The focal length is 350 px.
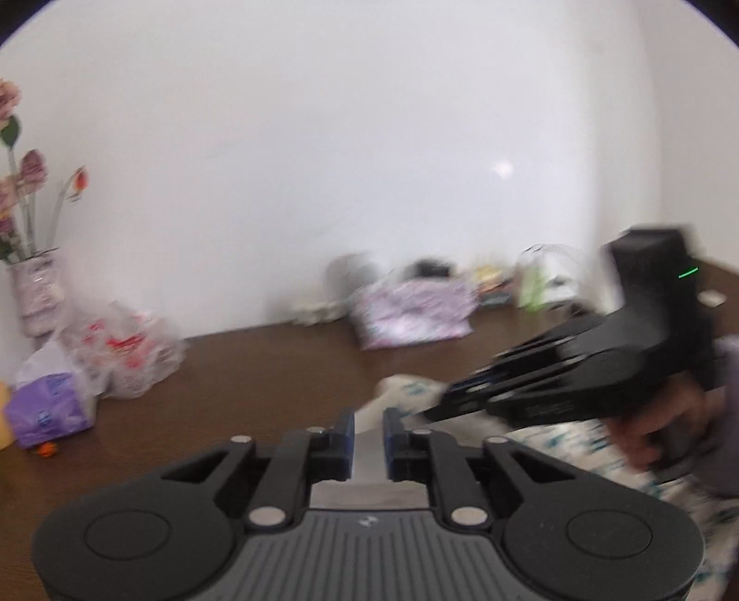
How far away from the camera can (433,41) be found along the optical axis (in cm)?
57.9

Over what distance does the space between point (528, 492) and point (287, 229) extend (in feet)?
2.240

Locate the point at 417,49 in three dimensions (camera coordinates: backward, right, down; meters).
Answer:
(-0.580, 0.110, -0.622)

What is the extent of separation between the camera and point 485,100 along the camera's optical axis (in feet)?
2.172

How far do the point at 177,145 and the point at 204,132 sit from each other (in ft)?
0.203

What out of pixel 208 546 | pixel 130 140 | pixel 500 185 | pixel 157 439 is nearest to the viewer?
pixel 208 546

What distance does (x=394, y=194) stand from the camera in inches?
27.70

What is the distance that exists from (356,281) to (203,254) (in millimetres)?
323

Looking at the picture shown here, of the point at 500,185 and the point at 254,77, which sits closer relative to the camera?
the point at 254,77

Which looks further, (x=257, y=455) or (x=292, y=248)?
(x=292, y=248)

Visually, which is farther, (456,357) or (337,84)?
(337,84)

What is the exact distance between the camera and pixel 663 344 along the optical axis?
12.1 cm

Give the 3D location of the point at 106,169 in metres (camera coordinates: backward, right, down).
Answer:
(-0.496, -0.540, -0.322)

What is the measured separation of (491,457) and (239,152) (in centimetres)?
69.3

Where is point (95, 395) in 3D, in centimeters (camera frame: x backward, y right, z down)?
(-39.3, -41.6, 10.5)

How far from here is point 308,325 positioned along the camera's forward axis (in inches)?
24.92

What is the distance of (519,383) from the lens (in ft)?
0.542

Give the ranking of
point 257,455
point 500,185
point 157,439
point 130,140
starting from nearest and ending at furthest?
point 257,455, point 157,439, point 130,140, point 500,185

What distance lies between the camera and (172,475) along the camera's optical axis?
6.8 centimetres

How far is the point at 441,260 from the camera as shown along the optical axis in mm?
780

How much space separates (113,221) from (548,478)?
0.786 m

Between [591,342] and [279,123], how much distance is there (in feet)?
2.176

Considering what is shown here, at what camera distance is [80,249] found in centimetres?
53.0
